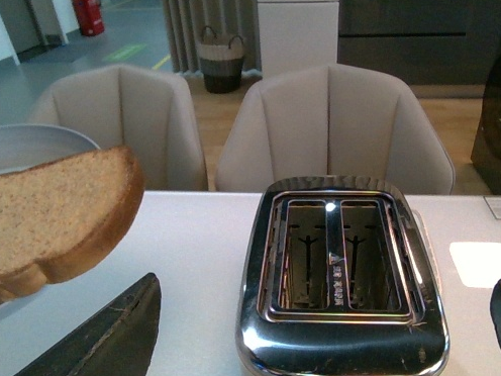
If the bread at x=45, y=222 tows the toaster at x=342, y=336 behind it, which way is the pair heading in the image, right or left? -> Left
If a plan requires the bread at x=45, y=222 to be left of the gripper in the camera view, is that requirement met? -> Yes
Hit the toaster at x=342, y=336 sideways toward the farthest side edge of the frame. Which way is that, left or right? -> Left
